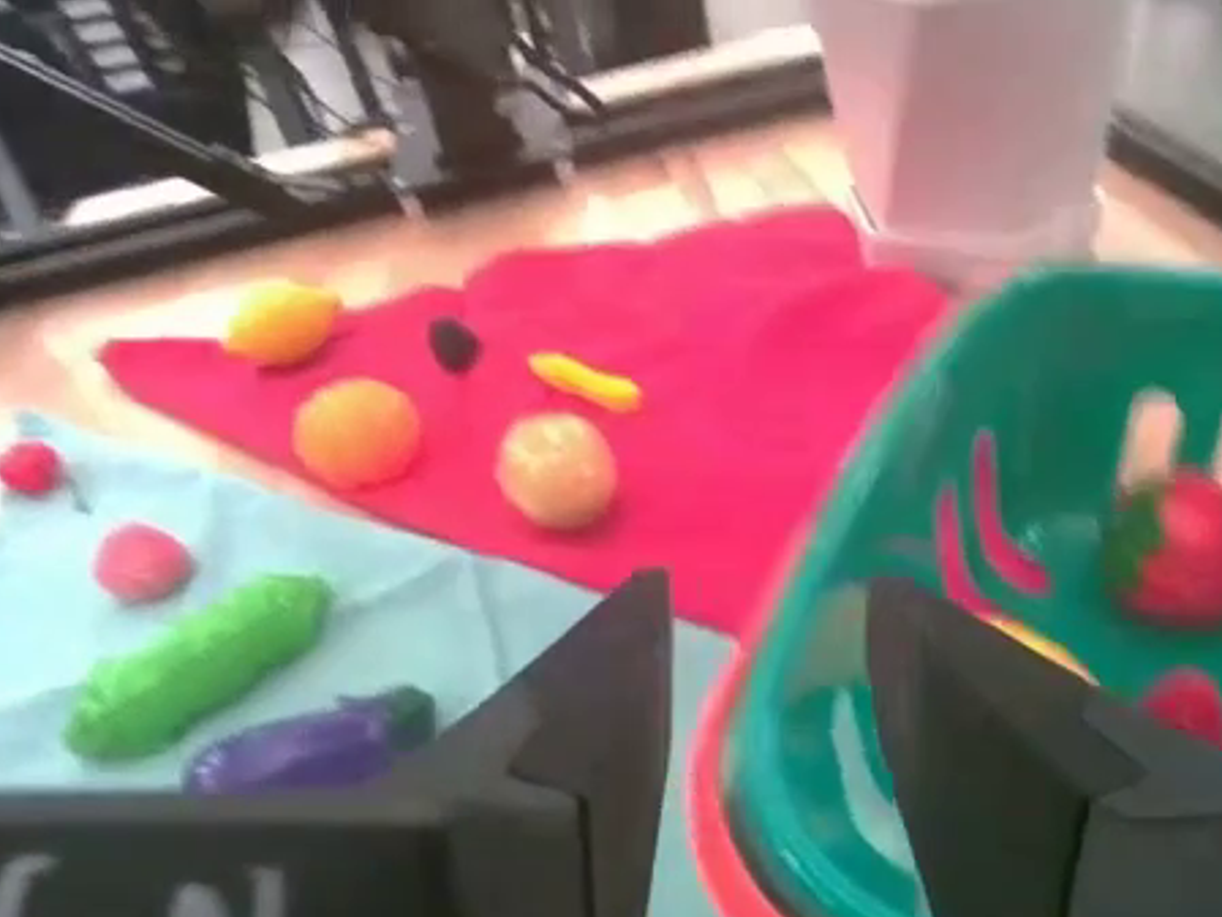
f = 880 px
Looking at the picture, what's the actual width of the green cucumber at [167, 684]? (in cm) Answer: ~3.3 centimeters.
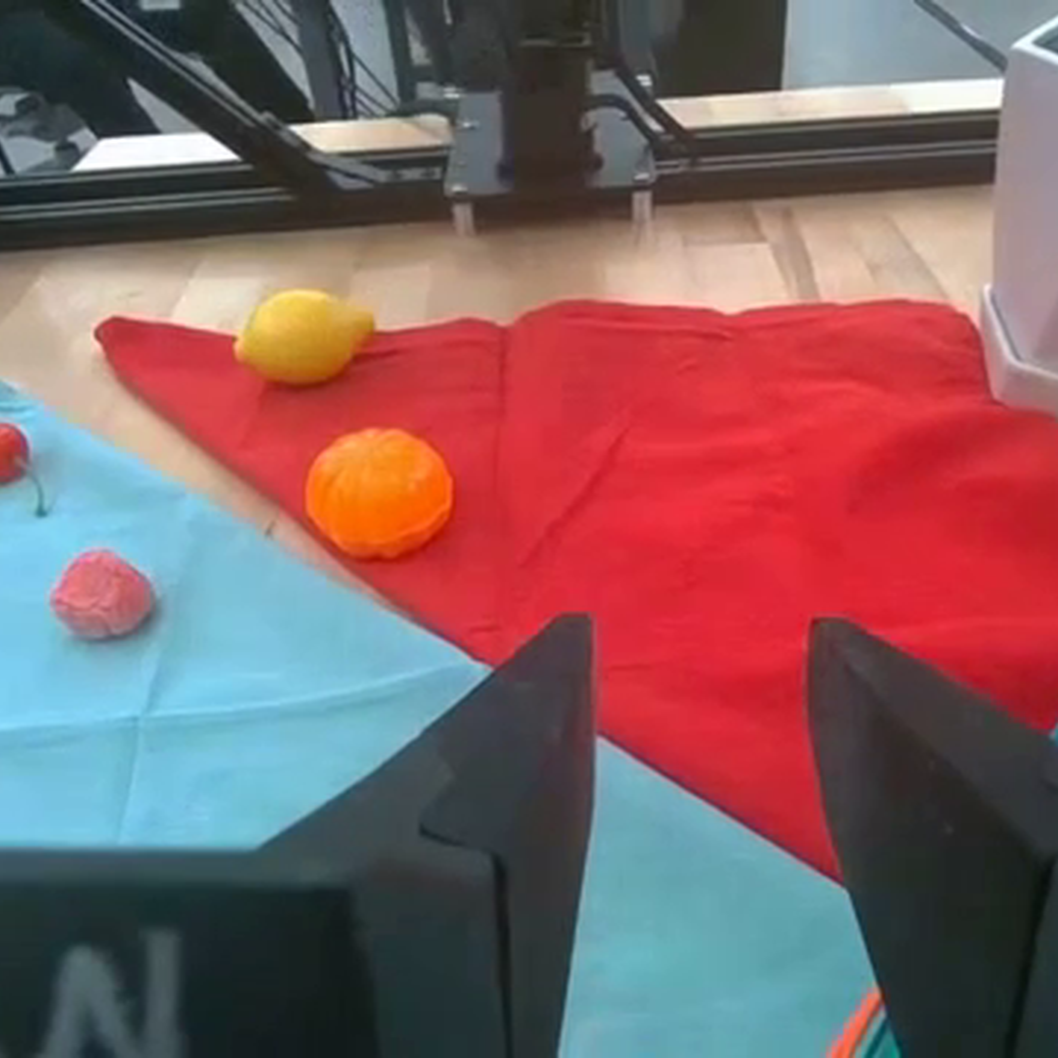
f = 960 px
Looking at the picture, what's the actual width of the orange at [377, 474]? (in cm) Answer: ~5.3 centimeters.
